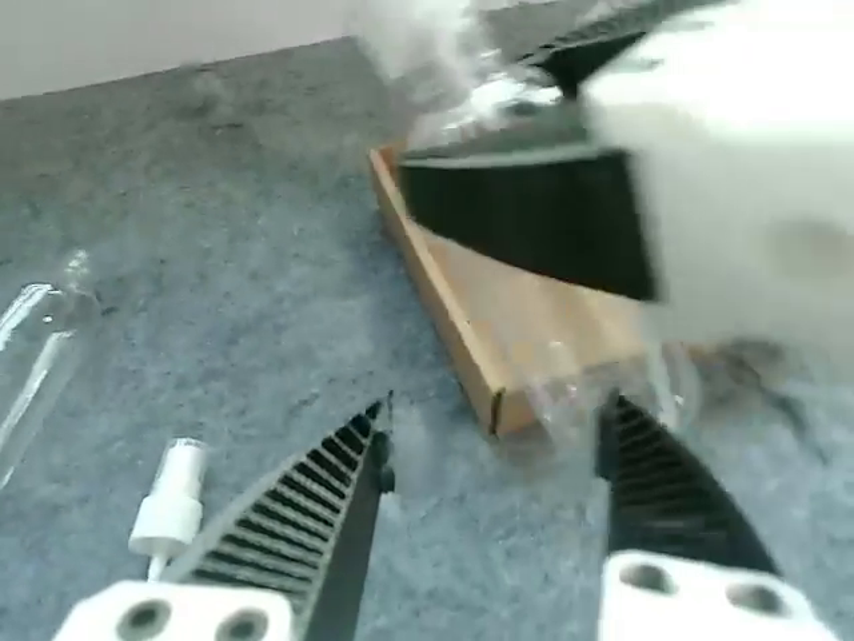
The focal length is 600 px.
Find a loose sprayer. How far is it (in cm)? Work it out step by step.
Pixel: (166, 505)
Endpoints: (151, 559), (202, 442)
Span in pixels = √((202 - 151)² + (559 - 442)²) = 128 px
True span ≈ 4.6 cm
Depth = focal length · true span / span in pixels = 600 · 4.6 / 128 = 21.6 cm
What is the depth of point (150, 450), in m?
0.254
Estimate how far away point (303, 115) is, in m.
0.382
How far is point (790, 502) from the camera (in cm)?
23.1
